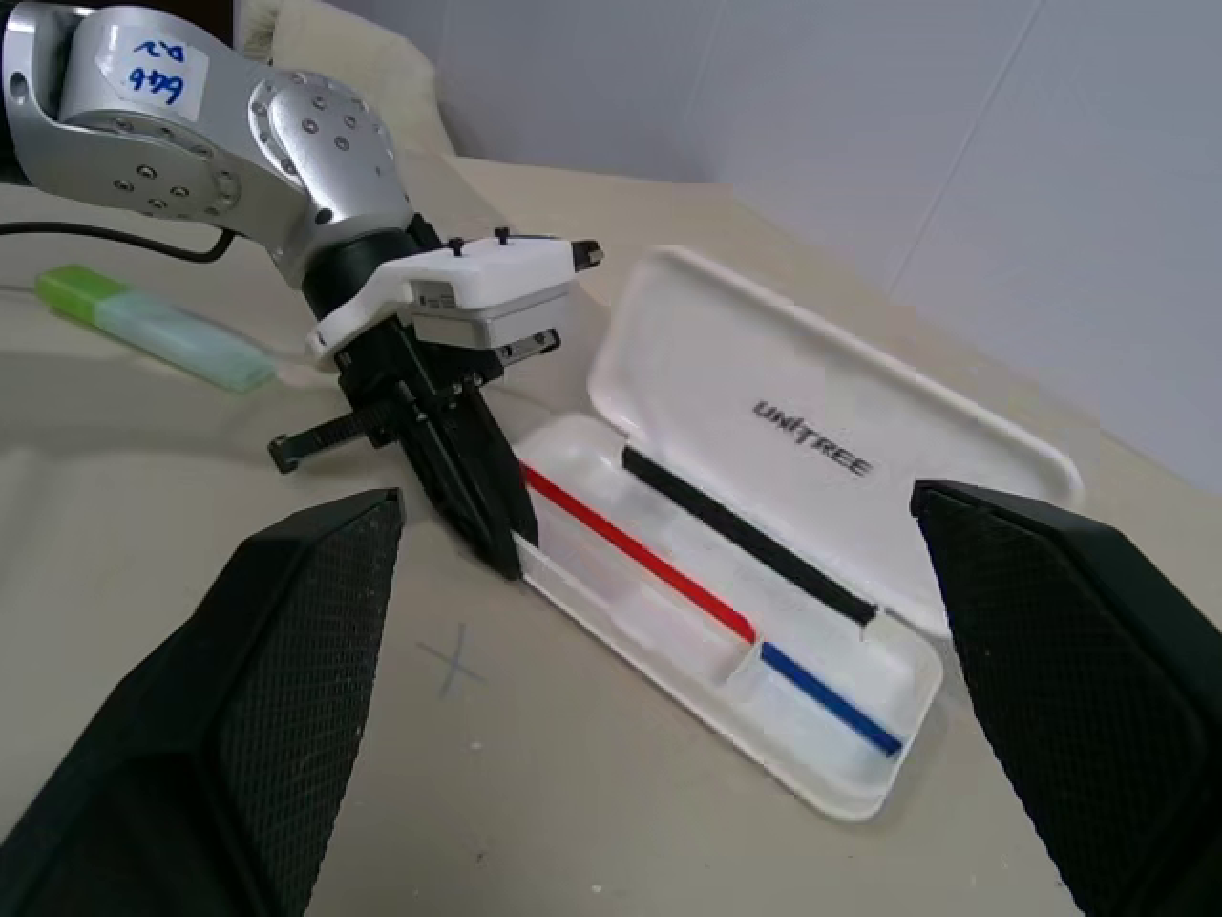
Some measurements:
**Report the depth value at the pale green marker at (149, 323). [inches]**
It's 13.3 in away.

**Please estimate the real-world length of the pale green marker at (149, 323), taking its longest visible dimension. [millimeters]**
It measures roughly 108 mm.

